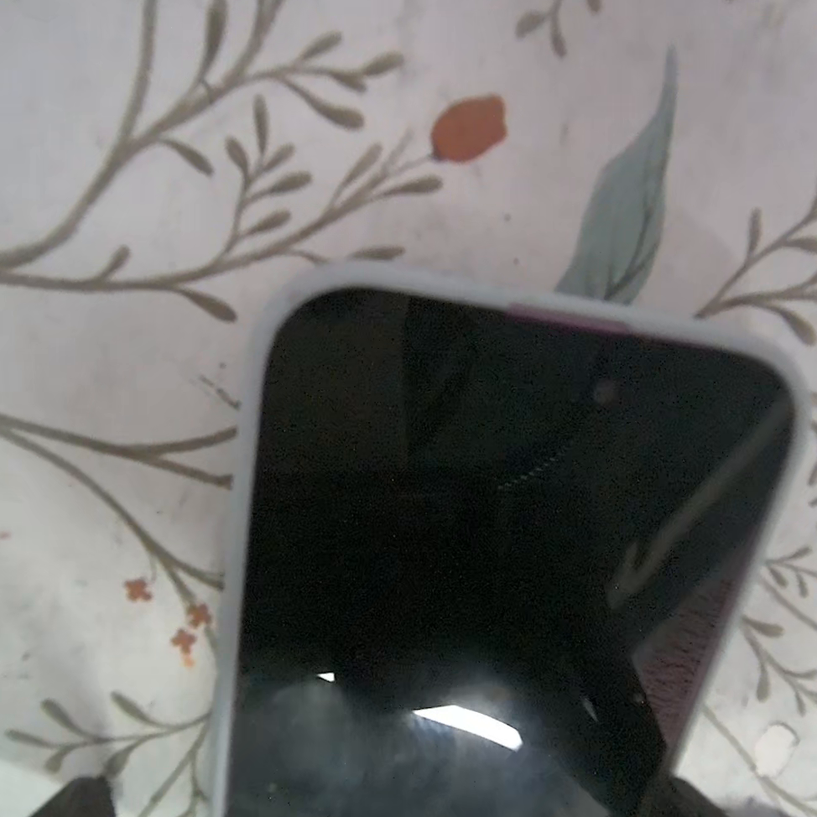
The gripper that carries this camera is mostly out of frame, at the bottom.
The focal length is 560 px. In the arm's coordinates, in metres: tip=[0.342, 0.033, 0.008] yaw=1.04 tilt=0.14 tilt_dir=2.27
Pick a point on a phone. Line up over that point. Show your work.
Phone: at (511, 473)
Where the gripper would land: (371, 801)
Gap right in the image ≈ 0.021 m
Gap up in the image ≈ 0.054 m
Image right, in the arm's axes = (cos(yaw), sin(yaw)) = (cos(1.04), sin(1.04)) = (0.506, 0.862)
Image up, in the arm's axes = (-sin(yaw), cos(yaw)) = (-0.862, 0.506)
Move = gap right · image right + gap up · image up = 0.021 · (0.506, 0.862) + 0.054 · (-0.862, 0.506) = (-0.036, 0.045) m
Goal = tip + move = (0.342, 0.033) + (-0.036, 0.045) = (0.306, 0.078) m
Length of the move = √((-0.036)² + 0.045²) = 0.058 m
Lined up to begin with (within 0.02 m)? 0.058 ≥ 0.02, so no
